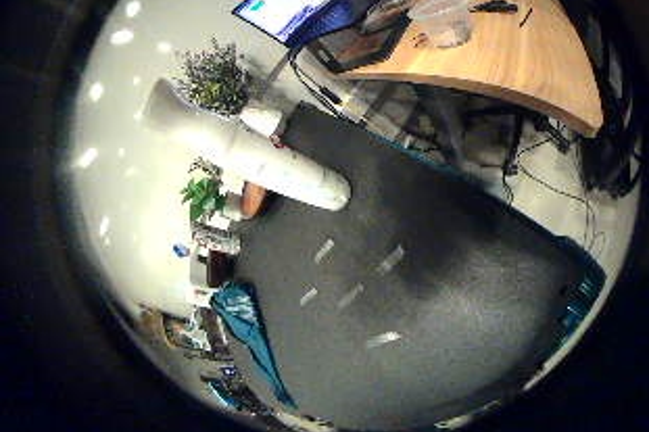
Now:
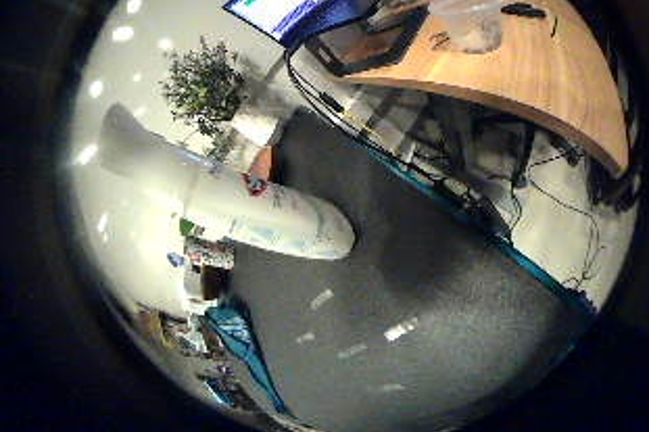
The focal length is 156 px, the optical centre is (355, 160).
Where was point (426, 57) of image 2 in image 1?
[409, 54]
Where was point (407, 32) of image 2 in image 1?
[395, 33]
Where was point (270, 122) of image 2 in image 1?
[275, 115]
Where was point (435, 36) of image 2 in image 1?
[415, 36]
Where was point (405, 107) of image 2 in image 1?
[398, 103]
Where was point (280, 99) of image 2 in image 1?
[283, 95]
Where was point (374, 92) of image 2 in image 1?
[369, 89]
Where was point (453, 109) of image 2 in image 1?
[437, 99]
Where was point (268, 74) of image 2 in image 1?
[272, 72]
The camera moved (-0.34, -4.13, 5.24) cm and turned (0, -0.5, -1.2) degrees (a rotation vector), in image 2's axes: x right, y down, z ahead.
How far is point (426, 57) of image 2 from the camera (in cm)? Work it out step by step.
In image 1: (409, 54)
Lens distortion: too large to triangulate
Depth by eye ≈ 22.9 cm
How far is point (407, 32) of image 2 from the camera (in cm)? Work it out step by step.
In image 1: (395, 33)
Lens distortion: too large to triangulate
Depth by eye ≈ 28.6 cm
